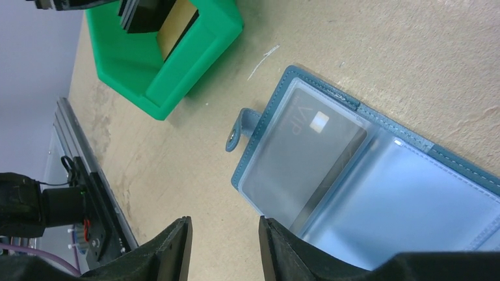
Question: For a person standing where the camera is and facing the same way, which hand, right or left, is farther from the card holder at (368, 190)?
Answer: left

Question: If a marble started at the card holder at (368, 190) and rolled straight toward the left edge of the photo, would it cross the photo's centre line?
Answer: yes

